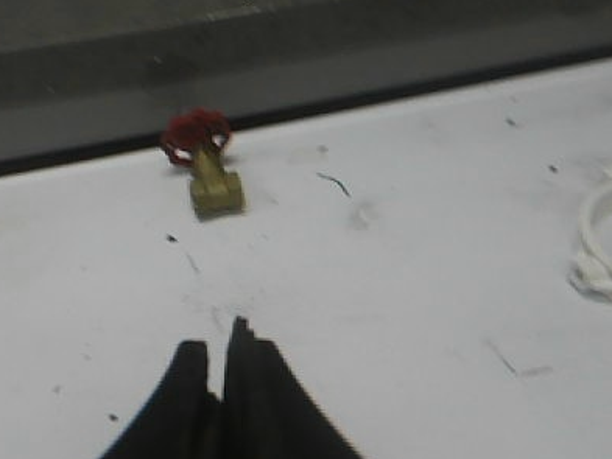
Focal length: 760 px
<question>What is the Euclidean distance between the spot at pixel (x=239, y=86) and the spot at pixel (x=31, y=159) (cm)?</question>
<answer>I'd say 16.9 cm.</answer>
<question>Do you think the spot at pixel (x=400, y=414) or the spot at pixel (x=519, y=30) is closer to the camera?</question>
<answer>That would be the spot at pixel (x=400, y=414).</answer>
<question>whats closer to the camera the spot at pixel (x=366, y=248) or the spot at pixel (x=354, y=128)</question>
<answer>The spot at pixel (x=366, y=248) is in front.</answer>
